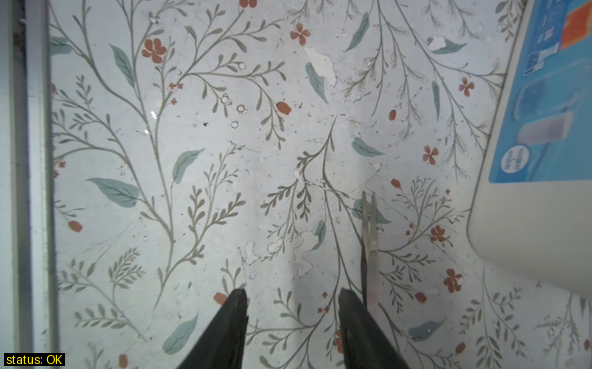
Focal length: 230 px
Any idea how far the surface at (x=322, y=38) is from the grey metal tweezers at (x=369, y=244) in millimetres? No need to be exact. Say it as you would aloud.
one hundred forty-nine millimetres
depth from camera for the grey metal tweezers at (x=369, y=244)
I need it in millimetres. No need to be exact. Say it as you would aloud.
one hundred seventy-two millimetres
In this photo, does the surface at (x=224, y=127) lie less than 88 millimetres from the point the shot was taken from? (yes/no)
no
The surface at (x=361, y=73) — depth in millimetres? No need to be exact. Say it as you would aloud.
one hundred seventy-two millimetres
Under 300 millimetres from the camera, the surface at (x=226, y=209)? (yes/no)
yes
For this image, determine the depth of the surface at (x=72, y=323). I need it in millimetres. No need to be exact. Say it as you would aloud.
one hundred forty-six millimetres
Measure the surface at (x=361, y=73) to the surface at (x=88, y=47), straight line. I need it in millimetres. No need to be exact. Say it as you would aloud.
one hundred ninety-two millimetres
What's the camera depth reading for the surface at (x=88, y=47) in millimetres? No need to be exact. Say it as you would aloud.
one hundred forty-seven millimetres
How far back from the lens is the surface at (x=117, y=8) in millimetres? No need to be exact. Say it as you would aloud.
one hundred forty-nine millimetres
